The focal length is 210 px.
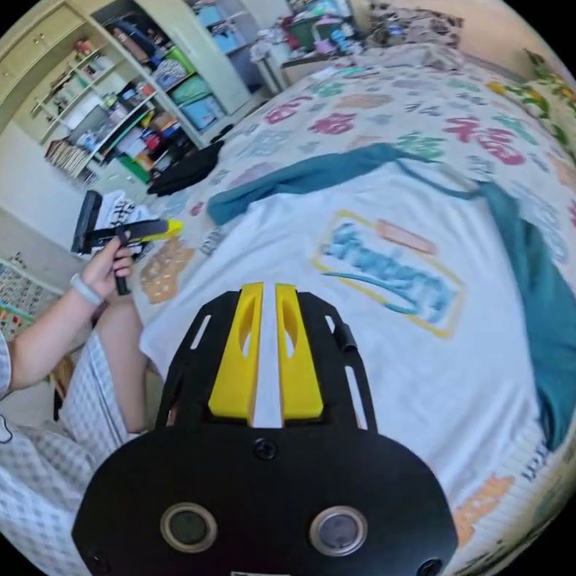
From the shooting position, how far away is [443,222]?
26.1 centimetres

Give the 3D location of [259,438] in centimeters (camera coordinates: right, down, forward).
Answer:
(-0.7, 4.0, 4.6)

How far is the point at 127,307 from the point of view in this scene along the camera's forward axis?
1.417 feet

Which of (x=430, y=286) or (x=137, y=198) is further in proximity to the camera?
(x=137, y=198)

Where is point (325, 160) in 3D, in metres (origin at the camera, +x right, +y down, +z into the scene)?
(0.085, -0.267, 0.388)

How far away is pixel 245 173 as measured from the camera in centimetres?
51.3

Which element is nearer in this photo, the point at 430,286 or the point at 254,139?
the point at 430,286

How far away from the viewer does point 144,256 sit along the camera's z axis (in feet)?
1.774

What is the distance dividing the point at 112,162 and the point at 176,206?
2.145 metres

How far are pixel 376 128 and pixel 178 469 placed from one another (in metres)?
0.638

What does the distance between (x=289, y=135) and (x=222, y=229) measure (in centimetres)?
37.8

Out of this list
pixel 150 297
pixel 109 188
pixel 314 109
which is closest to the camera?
pixel 150 297

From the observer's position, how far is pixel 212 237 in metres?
0.437

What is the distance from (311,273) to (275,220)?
0.140 m

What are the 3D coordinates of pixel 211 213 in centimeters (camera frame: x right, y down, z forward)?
(-18.0, -17.9, 45.2)

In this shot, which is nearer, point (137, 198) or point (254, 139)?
point (254, 139)

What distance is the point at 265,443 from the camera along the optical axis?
0.150 feet

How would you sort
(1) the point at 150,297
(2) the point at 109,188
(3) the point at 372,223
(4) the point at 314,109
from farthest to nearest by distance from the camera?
(2) the point at 109,188, (4) the point at 314,109, (1) the point at 150,297, (3) the point at 372,223

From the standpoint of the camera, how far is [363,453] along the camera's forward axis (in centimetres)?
4.3

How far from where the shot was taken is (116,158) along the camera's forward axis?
154.7cm

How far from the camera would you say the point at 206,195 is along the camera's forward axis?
21.21 inches

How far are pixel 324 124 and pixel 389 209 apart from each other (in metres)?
0.400

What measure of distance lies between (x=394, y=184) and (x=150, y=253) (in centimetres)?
64.1
